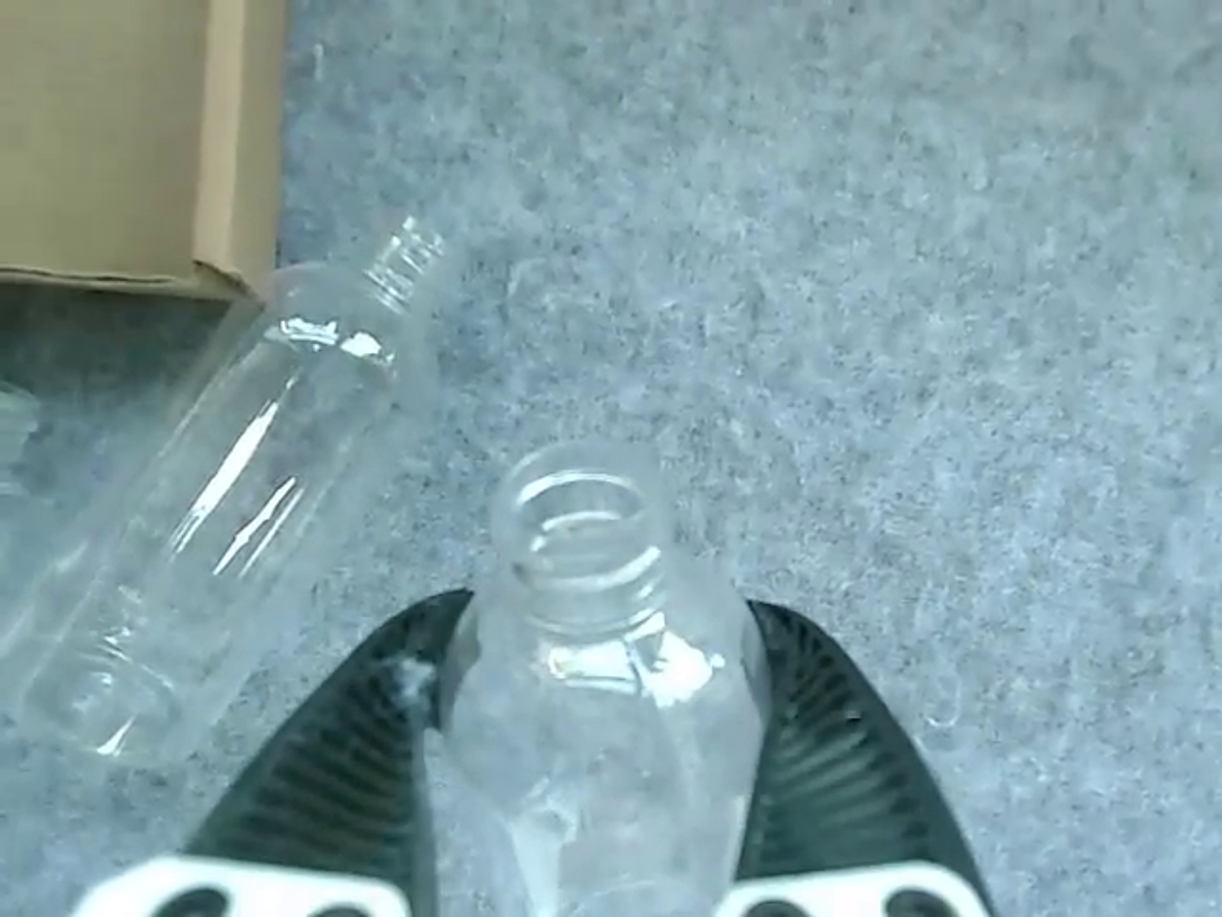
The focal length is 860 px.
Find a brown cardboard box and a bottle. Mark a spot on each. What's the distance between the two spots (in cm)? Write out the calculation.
Brown cardboard box: at (138, 104), depth ≈ 17.7 cm
Bottle: at (604, 679), depth ≈ 10.1 cm
Difference in the image plane ≈ 13.9 cm
Depth difference = 17.7 - 10.1 = 7.6 cm
Total distance = sqrt(difference in the image plane^2 + depth difference^2) = sqrt(13.9^2 + 7.6^2) = 15.8 cm
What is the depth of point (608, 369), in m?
0.196
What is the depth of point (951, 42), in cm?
20.9
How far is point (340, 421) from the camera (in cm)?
18.7
